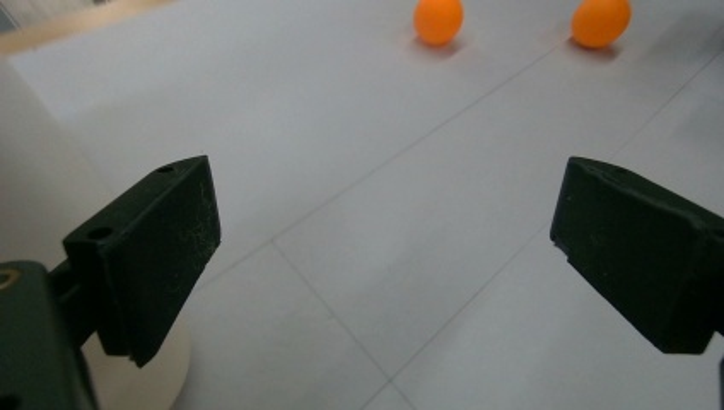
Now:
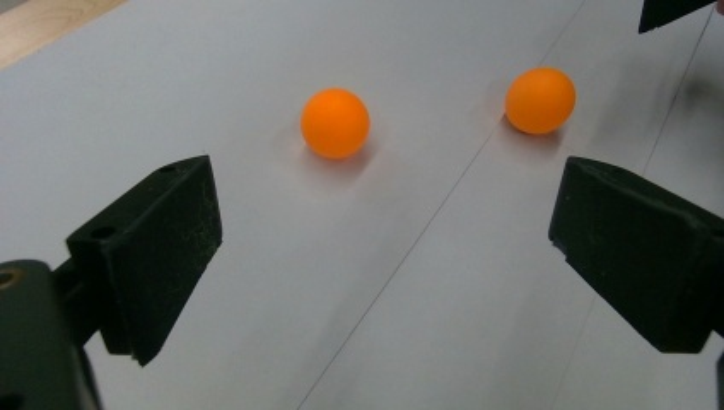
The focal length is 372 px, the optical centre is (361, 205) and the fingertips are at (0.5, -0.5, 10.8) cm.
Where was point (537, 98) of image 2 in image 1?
[596, 14]
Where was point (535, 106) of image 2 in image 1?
[593, 21]
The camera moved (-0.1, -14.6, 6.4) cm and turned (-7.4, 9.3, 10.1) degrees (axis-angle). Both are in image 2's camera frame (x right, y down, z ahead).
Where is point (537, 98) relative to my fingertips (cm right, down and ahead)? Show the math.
Match in image 1: (596, 14)
Lens distortion: small
Without the rotation = (596, 14) rotated by (7.4, -9.3, -10.1) degrees = (494, -67)
Disparity in y = -67 - 98 = -165 px
Pixels from centre = -67 - 205 = -272 px
Depth = (focal length · move down - pixels from centre · move ahead) / disparity = (372 · (-14.6) - (-272) · 6.4) / (-165) = (-5431.2 - (-1740.8)) / (-165) = -3690.4 / (-165) = 22.4 cm
Right of the camera = (x - centre x) · depth / focal length = (537 - 361) · 22.4 / 372 = 10.6 cm
Down from the camera = (y - centre y) · depth / focal length = (98 - 205) · 22.4 / 372 = -6.4 cm
From the fingertips = (right, down, depth) - fingertips = (10.6, -6.4, 22.4) - (0.5, -0.5, 10.8) = (10.1, -5.9, 11.6) cm
Is that point where the fingertips would close? no
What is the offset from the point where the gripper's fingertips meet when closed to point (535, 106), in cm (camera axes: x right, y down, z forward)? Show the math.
Match in image 1: (593, 21)
Lens distortion: small
Without the rotation = (593, 21) rotated by (7.4, -9.3, -10.1) degrees = (492, -59)
Disparity in y = -59 - 106 = -165 px
Pixels from centre = -59 - 205 = -264 px
Depth = (focal length · move down - pixels from centre · move ahead) / disparity = (372 · (-14.6) - (-264) · 6.4) / (-165) = (-5431.2 - (-1689.6)) / (-165) = -3741.6 / (-165) = 22.7 cm
Right of the camera = (x - centre x) · depth / focal length = (535 - 361) · 22.7 / 372 = 10.6 cm
Down from the camera = (y - centre y) · depth / focal length = (106 - 205) · 22.7 / 372 = -6.0 cm
From the fingertips = (right, down, depth) - fingertips = (10.6, -6.0, 22.7) - (0.5, -0.5, 10.8) = (10.1, -5.5, 11.9) cm
Is that point where the fingertips would close? no
